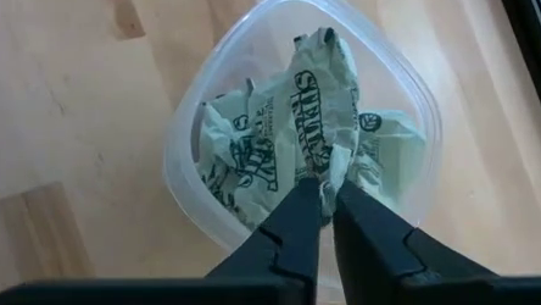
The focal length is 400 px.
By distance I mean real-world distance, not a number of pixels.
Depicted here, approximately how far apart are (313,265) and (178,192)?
3.58 inches

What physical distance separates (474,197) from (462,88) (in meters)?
0.069

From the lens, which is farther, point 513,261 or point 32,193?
point 513,261

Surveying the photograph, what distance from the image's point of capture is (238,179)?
4.91 inches

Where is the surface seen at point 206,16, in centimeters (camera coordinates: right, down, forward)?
(-2.7, -5.8, 16.9)

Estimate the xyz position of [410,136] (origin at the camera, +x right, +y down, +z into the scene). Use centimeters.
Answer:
(4.7, -0.6, 13.1)

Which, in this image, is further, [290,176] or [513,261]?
[513,261]

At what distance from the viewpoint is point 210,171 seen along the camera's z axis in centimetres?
13.1

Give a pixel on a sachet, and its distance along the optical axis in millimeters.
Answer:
(317, 109), 110 millimeters

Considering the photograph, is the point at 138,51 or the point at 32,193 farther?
the point at 138,51

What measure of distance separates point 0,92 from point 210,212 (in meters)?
0.077

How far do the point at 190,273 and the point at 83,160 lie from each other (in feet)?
0.180

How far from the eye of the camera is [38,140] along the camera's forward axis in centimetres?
13.4

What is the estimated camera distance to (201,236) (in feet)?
0.503

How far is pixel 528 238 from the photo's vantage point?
24.9 cm

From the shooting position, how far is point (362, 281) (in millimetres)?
80

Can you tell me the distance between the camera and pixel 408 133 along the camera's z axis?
13.2 centimetres

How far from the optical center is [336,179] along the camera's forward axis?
0.104m
